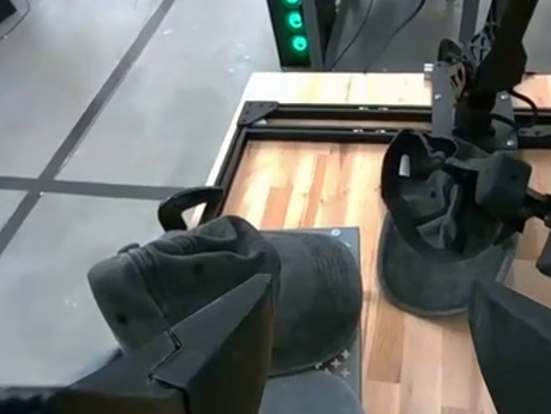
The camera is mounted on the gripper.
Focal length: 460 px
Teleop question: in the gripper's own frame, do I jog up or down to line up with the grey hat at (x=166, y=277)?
Down
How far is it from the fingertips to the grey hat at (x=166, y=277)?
Around 23.1 centimeters
